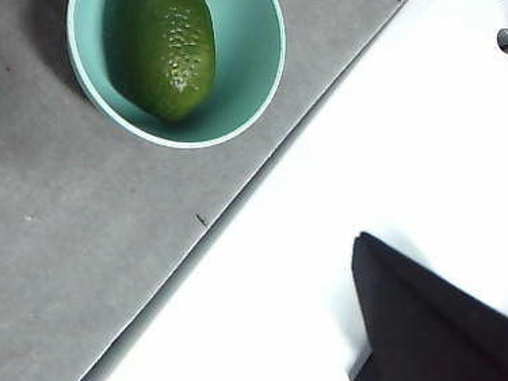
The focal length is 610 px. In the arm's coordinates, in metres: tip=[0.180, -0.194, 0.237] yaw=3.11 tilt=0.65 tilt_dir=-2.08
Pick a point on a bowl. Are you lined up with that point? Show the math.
Bowl: at (259, 84)
Spot straight below the gripper: (33, 243)
Gap right in the picture ≈ 0.111 m
Gap up in the picture ≈ 0.084 m
Picture right, in the arm's axes = (cos(yaw), sin(yaw)) = (cos(3.11), sin(3.11)) = (-1.000, 0.032)
Picture up, in the arm's axes = (-sin(yaw), cos(yaw)) = (-0.032, -1.000)
Move = gap right × picture right + gap up × picture up = 0.111 × (-1.000, 0.032) + 0.084 × (-0.032, -1.000) = (-0.114, -0.080) m
Target = tip + move = (0.180, -0.194) + (-0.114, -0.080) = (0.066, -0.274) m
Length of the move = √((-0.114)² + (-0.080)²) = 0.139 m
Lined up (within 0.02 m)? 0.139 ≥ 0.02, so no
